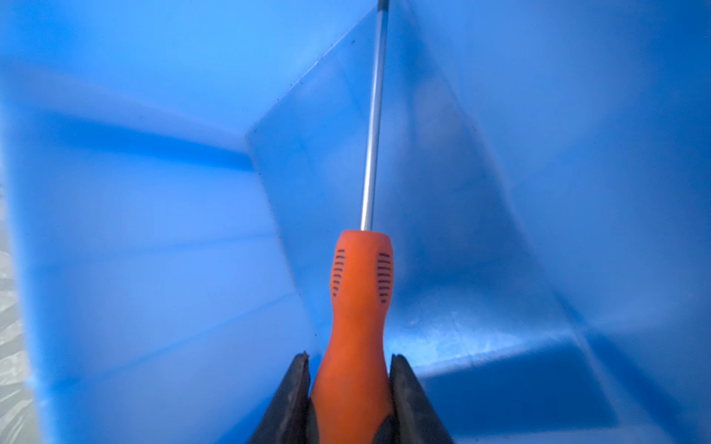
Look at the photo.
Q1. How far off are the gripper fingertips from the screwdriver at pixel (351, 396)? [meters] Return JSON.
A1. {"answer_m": 0.024}

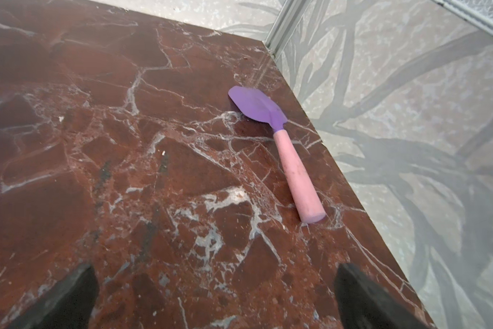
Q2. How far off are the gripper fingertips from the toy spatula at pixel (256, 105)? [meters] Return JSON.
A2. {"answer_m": 0.265}

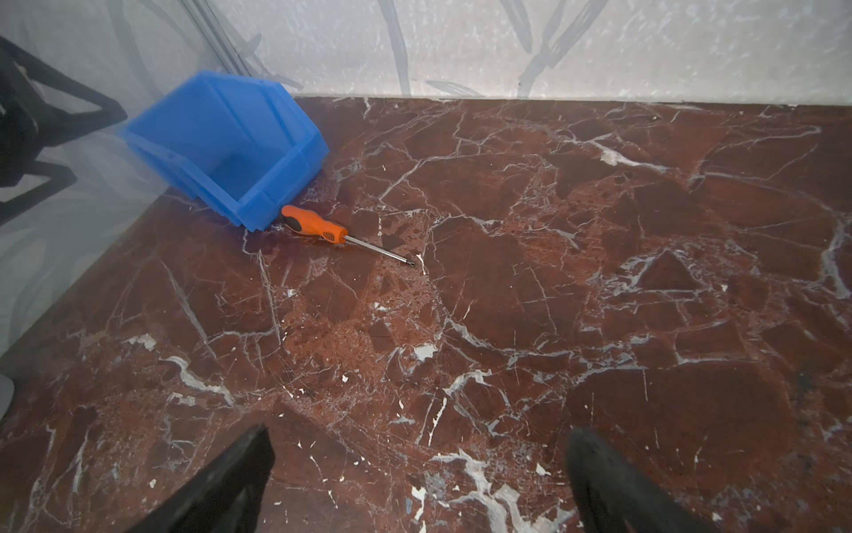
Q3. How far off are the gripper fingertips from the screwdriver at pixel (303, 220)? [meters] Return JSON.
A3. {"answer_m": 0.322}

